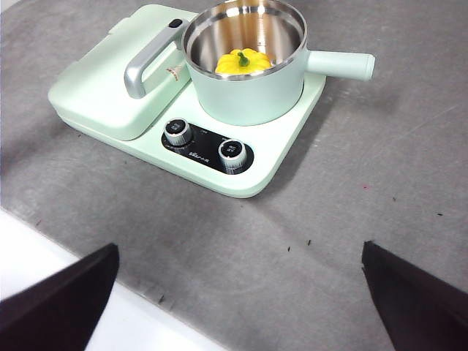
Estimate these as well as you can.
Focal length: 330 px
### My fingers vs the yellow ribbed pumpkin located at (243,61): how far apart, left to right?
Looks like 0.4 centimetres to the right.

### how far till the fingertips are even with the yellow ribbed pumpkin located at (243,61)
About 35.4 centimetres, forward only.

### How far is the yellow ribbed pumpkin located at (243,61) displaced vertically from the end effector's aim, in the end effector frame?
Nudge it 5.4 centimetres up.

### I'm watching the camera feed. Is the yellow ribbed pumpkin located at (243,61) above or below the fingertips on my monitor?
In the image, the yellow ribbed pumpkin located at (243,61) is above the fingertips.

